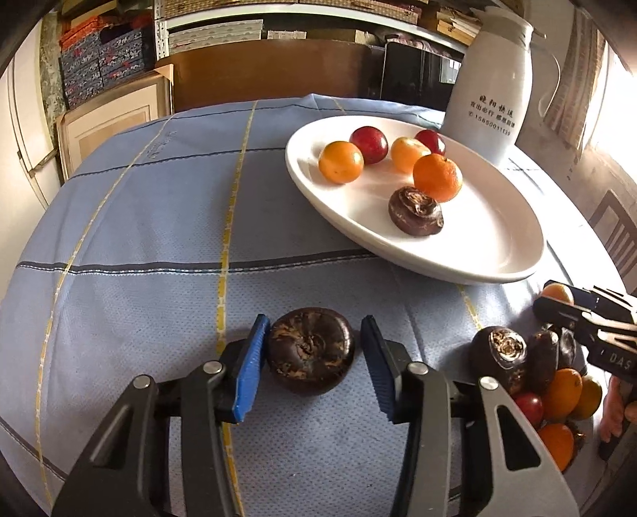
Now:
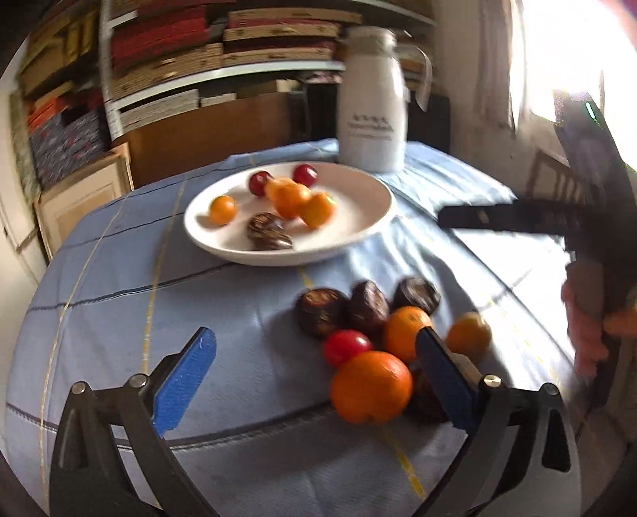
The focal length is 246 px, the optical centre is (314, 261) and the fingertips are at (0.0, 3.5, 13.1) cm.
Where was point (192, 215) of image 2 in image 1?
[294, 159]
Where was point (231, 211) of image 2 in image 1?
[357, 168]
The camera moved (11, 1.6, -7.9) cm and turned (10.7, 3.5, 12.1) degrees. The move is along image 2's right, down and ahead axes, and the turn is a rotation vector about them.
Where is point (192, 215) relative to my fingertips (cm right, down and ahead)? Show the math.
Same point in image 1: (294, 159)
Lens distortion: too large to triangulate
Depth ≈ 26.8 cm
Right of the camera ≈ -14.8 cm
Down from the camera ≈ -5.6 cm
From the fingertips = (right, down, depth) - fingertips = (-14.8, -5.6, 26.8) - (0.0, 3.5, 13.1) = (-14.8, -9.1, 13.7) cm
Is that point where the fingertips would close? no
